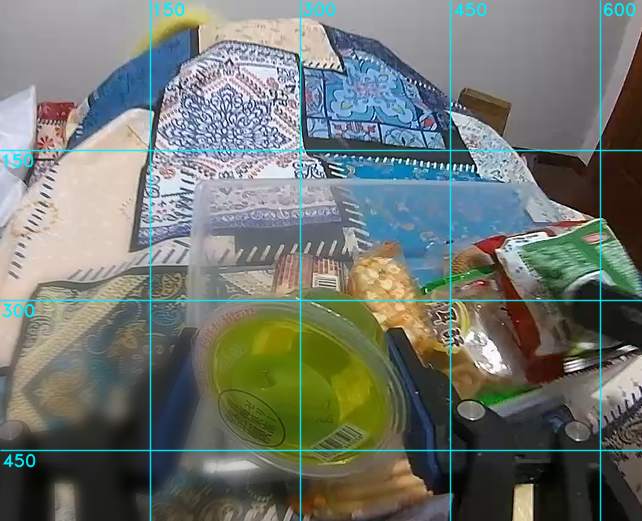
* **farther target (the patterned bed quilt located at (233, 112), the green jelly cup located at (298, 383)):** patterned bed quilt
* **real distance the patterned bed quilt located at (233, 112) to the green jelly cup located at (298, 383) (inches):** 15.1
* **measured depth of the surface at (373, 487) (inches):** 5.4
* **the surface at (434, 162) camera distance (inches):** 17.9
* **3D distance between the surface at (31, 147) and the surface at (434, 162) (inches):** 28.7
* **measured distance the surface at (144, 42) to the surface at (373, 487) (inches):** 55.0
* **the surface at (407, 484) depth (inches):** 5.4
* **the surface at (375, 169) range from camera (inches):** 15.0
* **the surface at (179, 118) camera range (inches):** 14.9
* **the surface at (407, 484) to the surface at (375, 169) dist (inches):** 12.2
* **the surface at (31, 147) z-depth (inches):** 22.2
